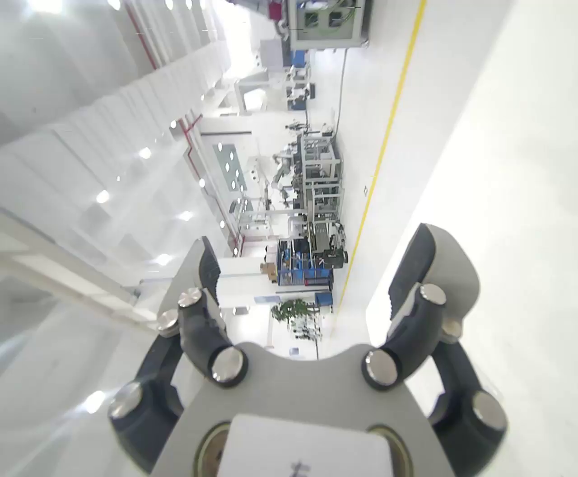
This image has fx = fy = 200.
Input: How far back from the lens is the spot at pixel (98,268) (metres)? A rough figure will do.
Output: Around 3.21 metres.
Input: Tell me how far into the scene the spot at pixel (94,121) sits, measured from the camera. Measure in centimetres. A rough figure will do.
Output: About 300 centimetres from the camera.
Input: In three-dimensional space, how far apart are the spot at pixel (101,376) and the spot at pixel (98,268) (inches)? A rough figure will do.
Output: Best guess: 84 inches.
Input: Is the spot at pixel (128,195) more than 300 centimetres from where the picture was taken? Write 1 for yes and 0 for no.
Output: 1
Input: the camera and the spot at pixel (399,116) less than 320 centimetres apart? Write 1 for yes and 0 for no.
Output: 1
